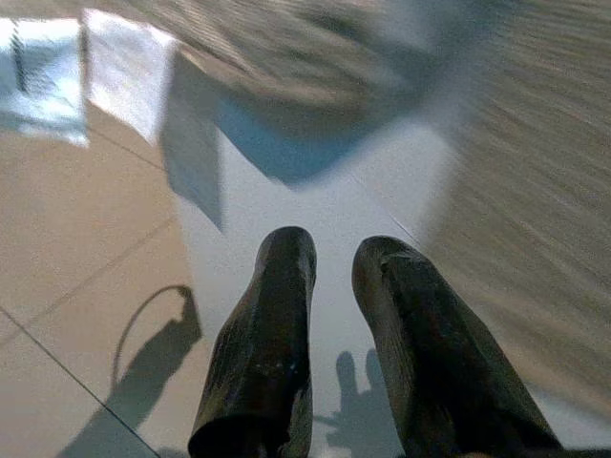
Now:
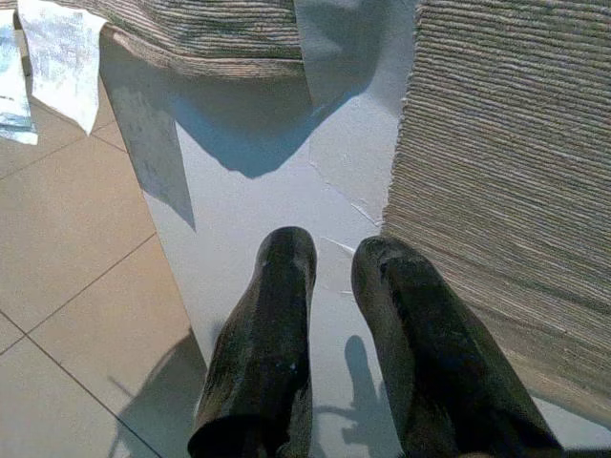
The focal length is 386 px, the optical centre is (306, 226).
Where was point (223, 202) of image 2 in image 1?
[259, 209]
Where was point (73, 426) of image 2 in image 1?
[70, 421]
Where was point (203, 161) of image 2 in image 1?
[244, 169]
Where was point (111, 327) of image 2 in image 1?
[110, 324]
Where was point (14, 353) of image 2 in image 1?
[11, 346]
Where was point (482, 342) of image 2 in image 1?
on the gripper
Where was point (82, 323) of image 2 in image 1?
[81, 319]
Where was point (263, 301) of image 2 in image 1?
on the gripper
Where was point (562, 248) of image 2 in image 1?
out of view
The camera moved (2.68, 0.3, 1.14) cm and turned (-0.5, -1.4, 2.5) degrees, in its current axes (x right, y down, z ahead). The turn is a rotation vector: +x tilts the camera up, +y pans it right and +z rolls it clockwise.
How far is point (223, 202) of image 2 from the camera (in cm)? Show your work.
Match in image 1: (259, 209)
Lens distortion: small
Without the rotation = (259, 209) rotated by (0.5, 1.4, -2.5) degrees = (268, 208)
Parallax in x = 268 - 223 = 45 px
Pixels from centre = 268 - 306 = -38 px
Depth = (focal length · move right - pixels from centre · move ahead) / parallax = (386 · 2.68 - (-38) · 1.14) / 45 = (1034.48 - (-43.32)) / 45 = 1077.8 / 45 = 24.0 cm
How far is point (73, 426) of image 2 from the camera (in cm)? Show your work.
Match in image 1: (70, 421)
Lens distortion: small
Without the rotation = (70, 421) rotated by (0.5, 1.4, -2.5) degrees = (92, 424)
Parallax in x = 92 - 73 = 19 px
Pixels from centre = 92 - 306 = -214 px
Depth = (focal length · move right - pixels from centre · move ahead) / parallax = (386 · 2.68 - (-214) · 1.14) / 19 = (1034.48 - (-243.96)) / 19 = 1278.44 / 19 = 67.3 cm
